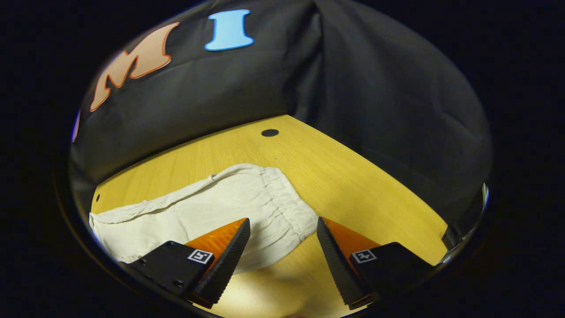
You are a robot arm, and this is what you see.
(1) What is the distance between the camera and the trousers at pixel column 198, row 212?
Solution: Looks like 0.190 m.
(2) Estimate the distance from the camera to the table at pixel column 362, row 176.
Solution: The camera is 0.252 m from the table at pixel column 362, row 176.
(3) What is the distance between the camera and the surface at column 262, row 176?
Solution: Depth: 0.249 m.
